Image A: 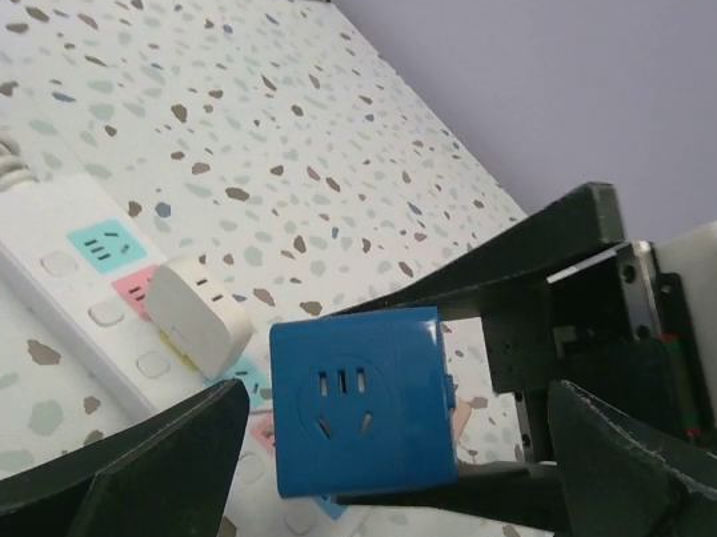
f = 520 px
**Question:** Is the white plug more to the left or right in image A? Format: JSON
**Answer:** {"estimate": "left"}

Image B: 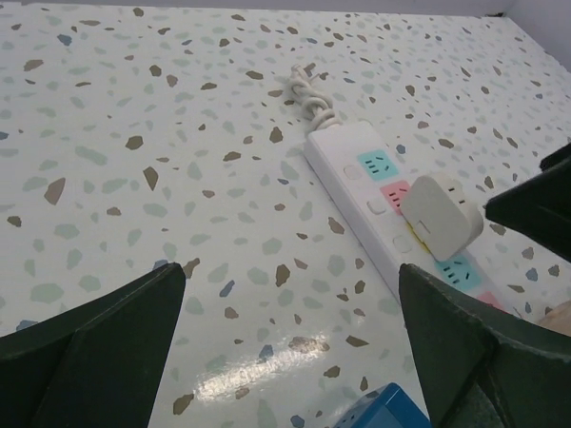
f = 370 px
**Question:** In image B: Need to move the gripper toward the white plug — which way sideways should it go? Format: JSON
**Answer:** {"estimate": "right"}

